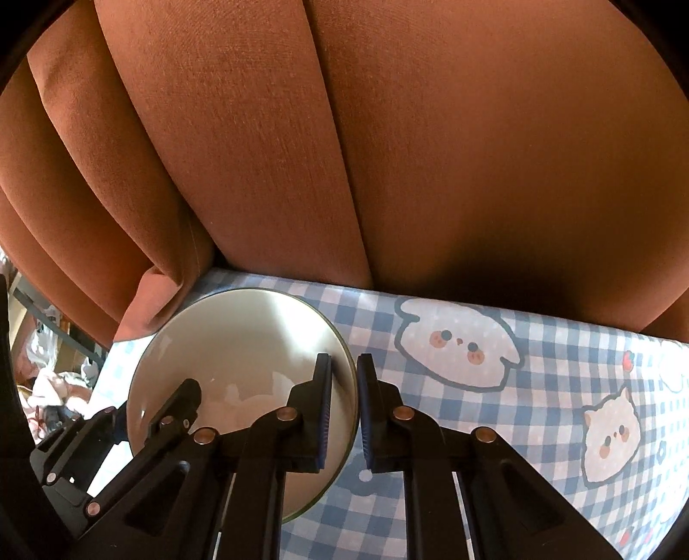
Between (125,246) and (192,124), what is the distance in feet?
0.756

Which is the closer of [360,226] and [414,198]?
[414,198]

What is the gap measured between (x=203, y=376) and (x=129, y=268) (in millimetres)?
214

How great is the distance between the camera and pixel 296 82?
77 mm

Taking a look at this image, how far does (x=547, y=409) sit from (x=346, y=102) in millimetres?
230

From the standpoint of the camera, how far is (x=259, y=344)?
5.73 inches

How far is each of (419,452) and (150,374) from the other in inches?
5.65

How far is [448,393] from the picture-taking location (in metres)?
0.161

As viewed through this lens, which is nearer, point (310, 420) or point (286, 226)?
point (310, 420)

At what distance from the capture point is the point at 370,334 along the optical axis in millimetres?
192

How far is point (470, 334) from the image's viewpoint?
183 mm

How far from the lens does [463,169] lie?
0.354 feet

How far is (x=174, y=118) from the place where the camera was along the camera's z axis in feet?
0.278

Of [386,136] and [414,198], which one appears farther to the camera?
[414,198]

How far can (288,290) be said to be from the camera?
218mm

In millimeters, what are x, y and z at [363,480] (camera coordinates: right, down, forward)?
(13, 114, 134)

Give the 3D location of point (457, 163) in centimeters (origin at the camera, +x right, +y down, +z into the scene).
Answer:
(5.5, -6.2, 10.6)

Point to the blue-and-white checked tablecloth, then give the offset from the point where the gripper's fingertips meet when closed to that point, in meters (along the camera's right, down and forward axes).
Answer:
[494, 414], offset (0.103, 0.045, 0.018)
